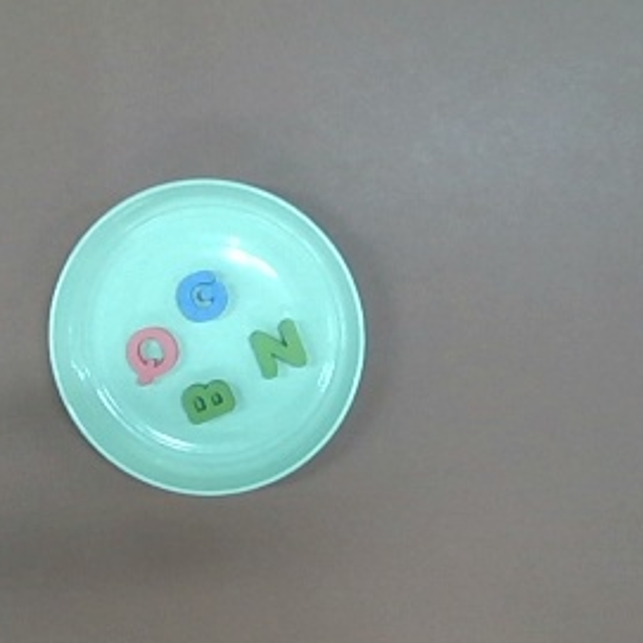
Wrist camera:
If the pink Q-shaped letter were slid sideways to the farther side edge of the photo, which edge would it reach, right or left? right
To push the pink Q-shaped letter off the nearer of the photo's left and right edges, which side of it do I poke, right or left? right
